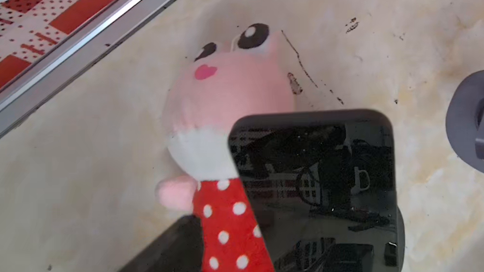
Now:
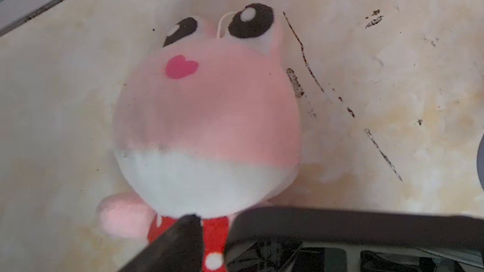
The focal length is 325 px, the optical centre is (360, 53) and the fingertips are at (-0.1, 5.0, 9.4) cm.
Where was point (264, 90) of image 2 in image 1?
[265, 81]
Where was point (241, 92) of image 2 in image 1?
[248, 83]
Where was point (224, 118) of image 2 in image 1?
[237, 101]
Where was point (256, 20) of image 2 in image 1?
[256, 34]
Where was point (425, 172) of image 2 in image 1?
[404, 141]
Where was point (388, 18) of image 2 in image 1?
[363, 22]
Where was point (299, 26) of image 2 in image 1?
[294, 39]
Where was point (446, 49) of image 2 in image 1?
[411, 40]
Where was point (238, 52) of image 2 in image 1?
[245, 58]
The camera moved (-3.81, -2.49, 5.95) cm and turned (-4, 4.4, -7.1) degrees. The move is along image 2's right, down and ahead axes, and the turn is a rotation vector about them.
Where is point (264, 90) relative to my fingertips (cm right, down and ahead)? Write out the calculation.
In image 1: (265, 81)
Lens distortion: small
Corrected for the turn = (265, 81) rotated by (4, -4.4, 7.1) degrees = (236, 45)
Parallax in y = 45 - 90 = -45 px
Pixels from centre = 45 - 53 = -8 px
Depth = (focal length * move down - pixels from centre * move ahead) / parallax = (325 * (-2.49) - (-8) * 5.95) / (-45) = (-809.25 - (-47.6)) / (-45) = -761.65 / (-45) = 16.9 cm
Right of the camera = (x - centre x) * depth / focal length = (264 - 360) * 16.9 / 325 = -5.0 cm
Down from the camera = (y - centre y) * depth / focal length = (90 - 53) * 16.9 / 325 = 1.9 cm
Offset = (right, down, depth) - fingertips = (-5.0, 1.9, 16.9) - (-0.1, 5.0, 9.4) = (-4.9, -3.1, 7.5) cm
Is that point where the fingertips would close? no
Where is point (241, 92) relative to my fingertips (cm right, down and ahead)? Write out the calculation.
In image 1: (248, 83)
Lens distortion: small
Corrected for the turn = (248, 83) rotated by (4, -4.4, 7.1) degrees = (218, 45)
Parallax in y = 45 - 92 = -47 px
Pixels from centre = 45 - 53 = -8 px
Depth = (focal length * move down - pixels from centre * move ahead) / parallax = (325 * (-2.49) - (-8) * 5.95) / (-47) = (-809.25 - (-47.6)) / (-47) = -761.65 / (-47) = 16.2 cm
Right of the camera ~ -6.0 cm
Down from the camera ~ 1.8 cm
Offset = (right, down, depth) - fingertips = (-6.0, 1.8, 16.2) - (-0.1, 5.0, 9.4) = (-5.9, -3.2, 6.8) cm
Is that point where the fingertips would close? no
